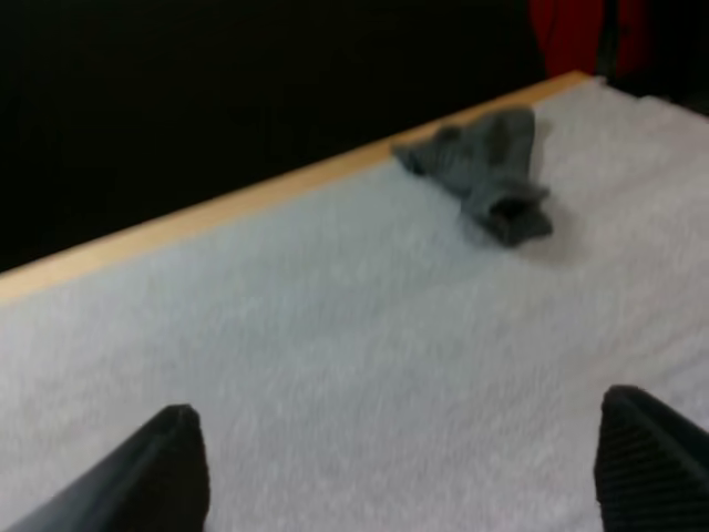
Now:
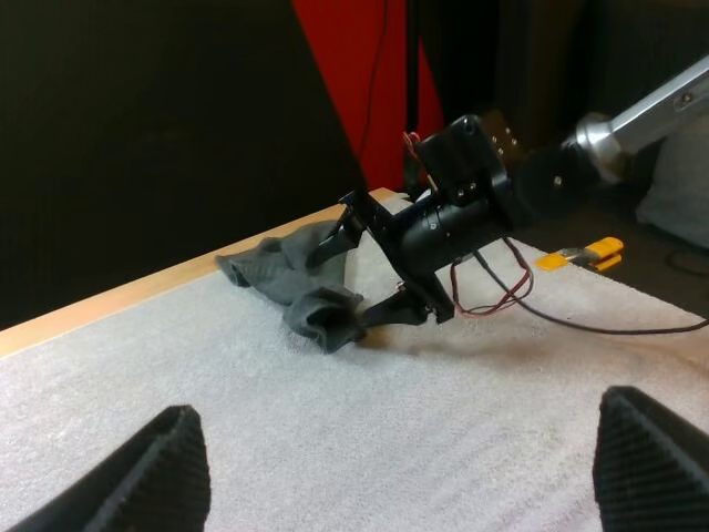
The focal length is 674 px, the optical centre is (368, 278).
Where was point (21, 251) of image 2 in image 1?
[205, 139]
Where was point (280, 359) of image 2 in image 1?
[456, 252]
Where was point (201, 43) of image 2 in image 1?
out of view
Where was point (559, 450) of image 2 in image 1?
out of view
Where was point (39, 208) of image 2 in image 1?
[220, 96]
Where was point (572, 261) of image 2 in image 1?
out of view
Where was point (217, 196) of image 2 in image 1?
[390, 86]
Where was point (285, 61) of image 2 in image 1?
out of view
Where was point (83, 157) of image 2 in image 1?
[261, 44]
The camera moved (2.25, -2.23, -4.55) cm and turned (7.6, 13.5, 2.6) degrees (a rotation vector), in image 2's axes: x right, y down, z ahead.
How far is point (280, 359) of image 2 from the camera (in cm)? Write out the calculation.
Match in image 1: (456, 252)
Lens distortion: small
Without the rotation = (456, 252) rotated by (-7.6, -13.5, -2.6) degrees = (297, 342)
Shift in x = 297 - 280 = 17 px
Pixels from centre = 297 - 368 = -71 px
Depth = (focal length * move right - pixels from centre * move ahead) / shift = (674 * 2.25 - (-71) * (-4.55)) / 17 = (1516.5 - 323.05) / 17 = 1193.45 / 17 = 70.2 cm
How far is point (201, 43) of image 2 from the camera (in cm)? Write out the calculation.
Match in image 1: out of view, so can't triangulate
Depth by eye ~ 115.3 cm
